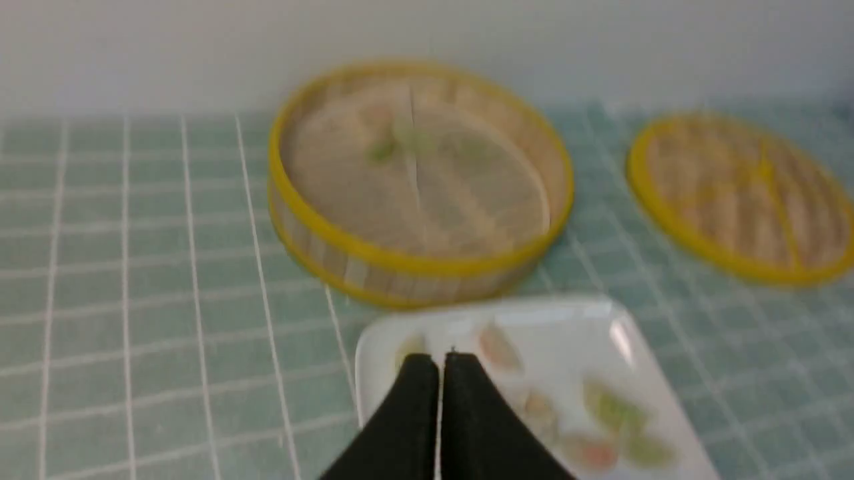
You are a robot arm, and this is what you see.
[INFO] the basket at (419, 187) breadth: 25 cm.
